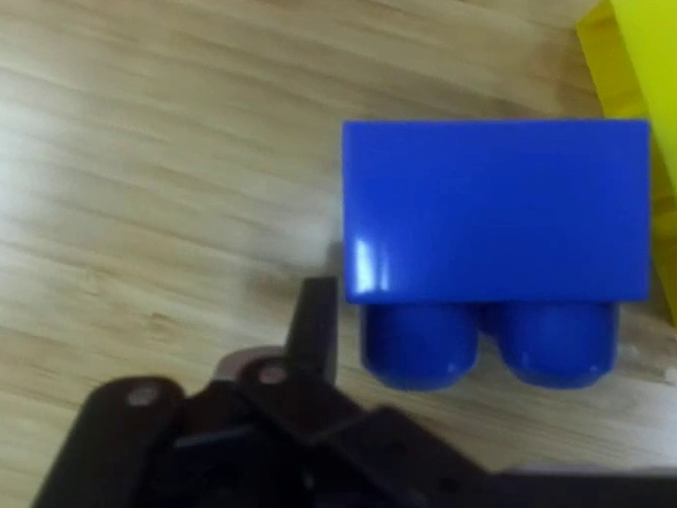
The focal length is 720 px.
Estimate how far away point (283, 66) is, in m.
0.20
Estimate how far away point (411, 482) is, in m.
0.09
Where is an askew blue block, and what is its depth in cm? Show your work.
Location: (493, 206)
Edge pixels: (345, 256), (648, 252)
Span in the image = √((648 - 345)² + (256 - 252)²) = 303 px
Physical span ≈ 6.5 cm
Depth = focal length × physical span / span in the image = 720 × 6.5 / 303 = 15.4 cm
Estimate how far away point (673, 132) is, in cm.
18.1
